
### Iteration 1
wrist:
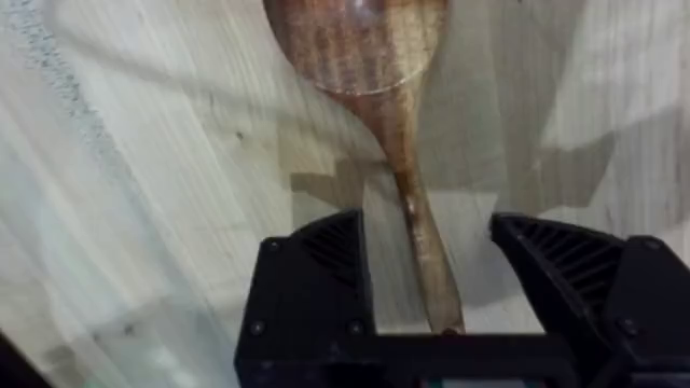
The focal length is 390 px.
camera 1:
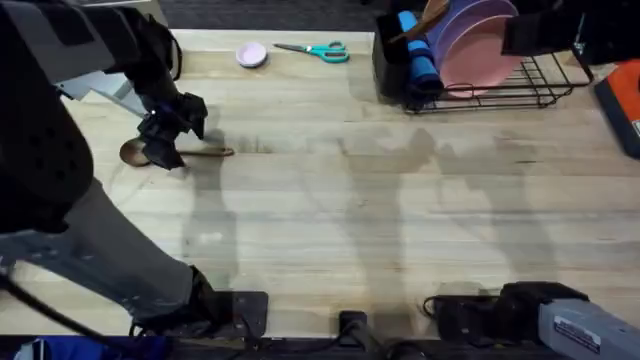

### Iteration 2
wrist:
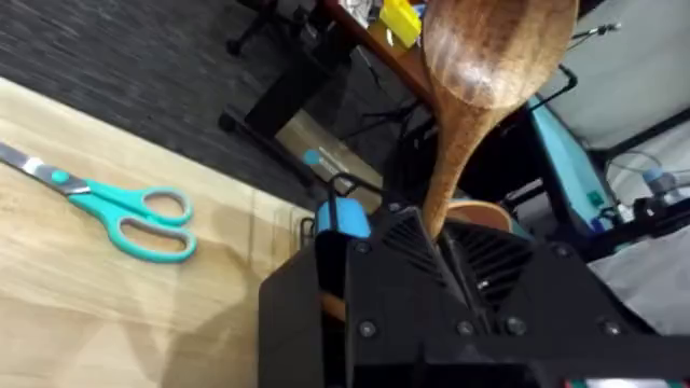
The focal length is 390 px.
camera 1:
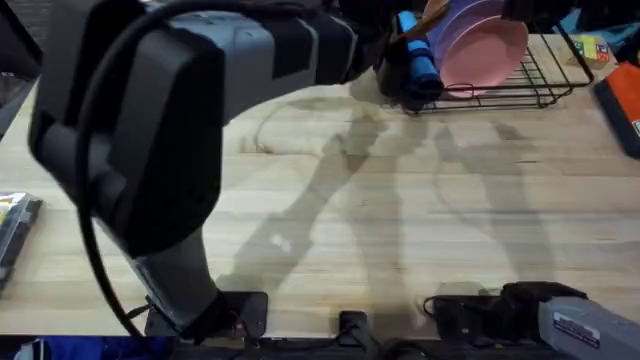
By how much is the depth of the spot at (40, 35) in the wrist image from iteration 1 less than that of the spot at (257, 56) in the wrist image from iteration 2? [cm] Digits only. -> 211
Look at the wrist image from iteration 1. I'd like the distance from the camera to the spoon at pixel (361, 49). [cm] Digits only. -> 16
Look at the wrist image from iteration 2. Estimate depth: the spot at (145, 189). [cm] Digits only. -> 38
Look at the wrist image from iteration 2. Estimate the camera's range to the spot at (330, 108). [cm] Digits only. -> 253
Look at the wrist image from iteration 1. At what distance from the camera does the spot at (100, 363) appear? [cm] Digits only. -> 27
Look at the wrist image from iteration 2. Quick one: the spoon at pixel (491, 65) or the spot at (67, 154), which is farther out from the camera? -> spot at (67, 154)
